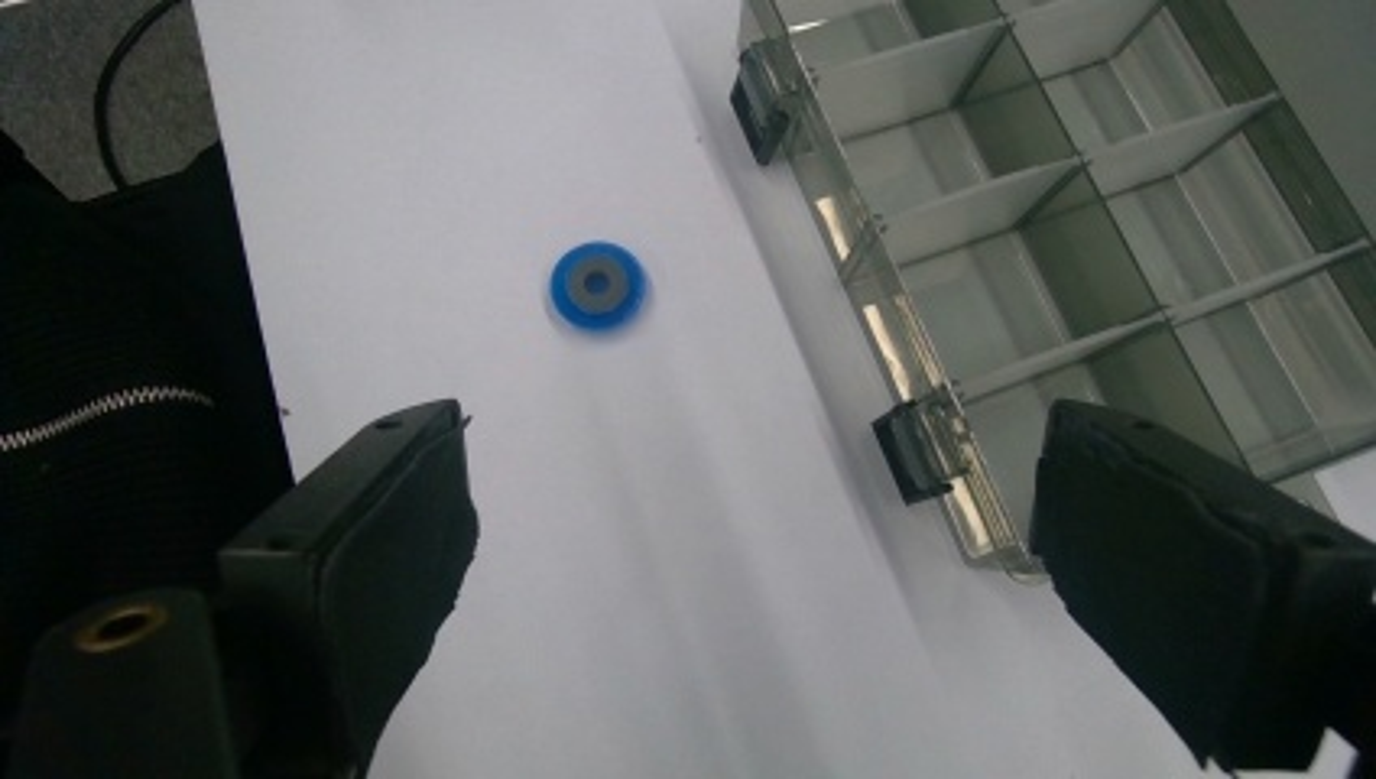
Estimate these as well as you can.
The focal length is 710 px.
Input: Find the true width of the blue disc. Give it in millimetres.
Output: 29
Input: Tell me how far into the scene the blue disc sits, measured from the camera. Give it in millimetres.
Output: 218
